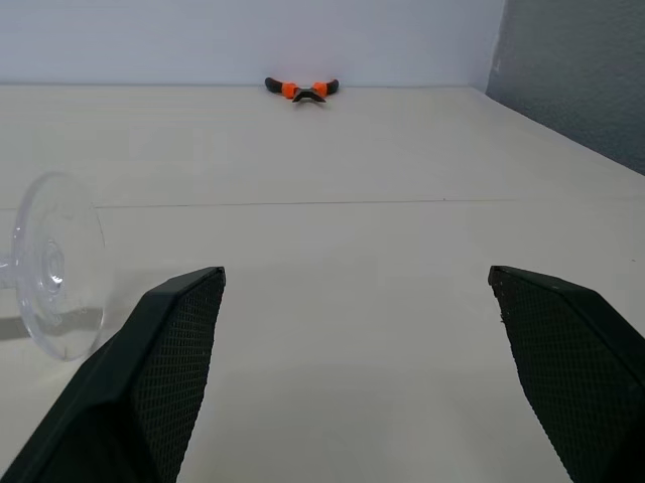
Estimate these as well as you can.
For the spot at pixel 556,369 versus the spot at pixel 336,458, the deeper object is the spot at pixel 336,458.
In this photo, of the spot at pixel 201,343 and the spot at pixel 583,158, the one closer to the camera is the spot at pixel 201,343.
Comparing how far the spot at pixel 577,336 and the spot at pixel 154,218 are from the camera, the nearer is the spot at pixel 577,336.
